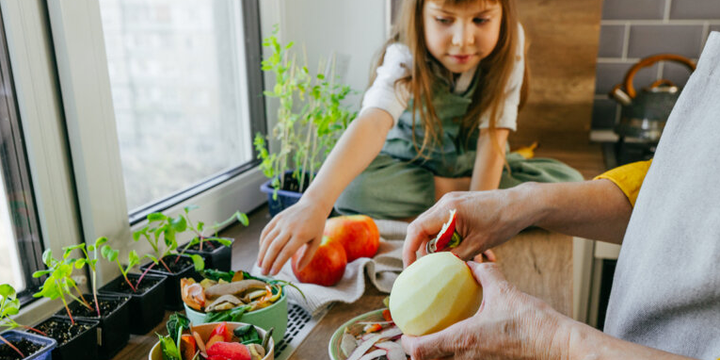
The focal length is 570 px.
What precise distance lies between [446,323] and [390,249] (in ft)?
1.40

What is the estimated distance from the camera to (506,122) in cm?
126

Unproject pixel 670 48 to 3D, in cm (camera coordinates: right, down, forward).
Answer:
(110, -46, 195)

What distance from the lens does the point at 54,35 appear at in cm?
83

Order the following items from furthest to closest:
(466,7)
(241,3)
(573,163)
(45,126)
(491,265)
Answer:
(573,163) > (241,3) > (466,7) > (45,126) > (491,265)

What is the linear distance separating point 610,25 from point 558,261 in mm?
1314

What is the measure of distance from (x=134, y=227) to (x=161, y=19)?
0.41m

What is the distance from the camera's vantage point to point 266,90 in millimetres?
1442

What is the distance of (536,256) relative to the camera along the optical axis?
1041 millimetres

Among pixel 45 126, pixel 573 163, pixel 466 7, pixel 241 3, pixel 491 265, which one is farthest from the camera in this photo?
pixel 573 163

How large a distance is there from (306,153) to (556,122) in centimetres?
110

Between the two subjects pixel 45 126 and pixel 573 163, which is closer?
pixel 45 126

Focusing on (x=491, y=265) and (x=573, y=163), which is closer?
(x=491, y=265)

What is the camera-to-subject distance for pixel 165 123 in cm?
117

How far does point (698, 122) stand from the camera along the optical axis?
0.57 meters

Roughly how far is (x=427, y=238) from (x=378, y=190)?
1.60 ft

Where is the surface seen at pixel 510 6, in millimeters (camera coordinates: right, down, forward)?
(313, -360, 1162)

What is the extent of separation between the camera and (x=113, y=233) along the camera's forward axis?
940 millimetres

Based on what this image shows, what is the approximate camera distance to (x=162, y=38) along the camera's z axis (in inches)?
44.6

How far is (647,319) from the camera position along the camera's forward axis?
1.97ft

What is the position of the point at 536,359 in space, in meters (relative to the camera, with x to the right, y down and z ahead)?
(0.17, 0.17, 0.54)

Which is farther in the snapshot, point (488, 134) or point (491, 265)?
point (488, 134)

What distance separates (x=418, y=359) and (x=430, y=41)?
0.74 m
